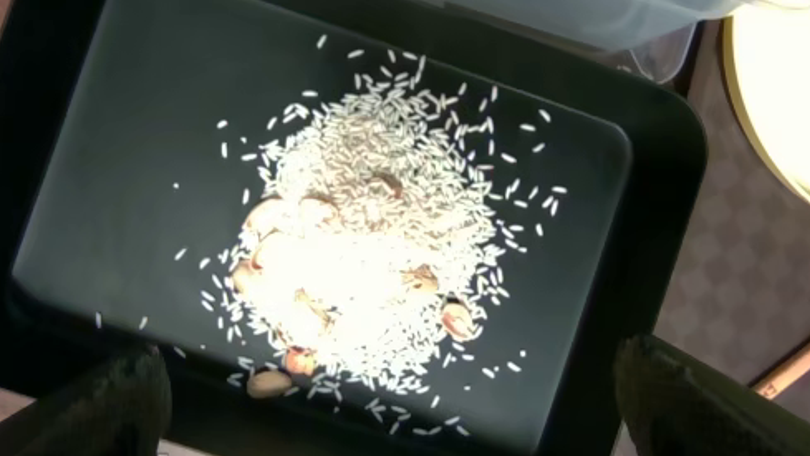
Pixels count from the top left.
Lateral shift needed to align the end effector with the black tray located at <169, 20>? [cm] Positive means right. -9.7
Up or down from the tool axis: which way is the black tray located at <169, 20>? up
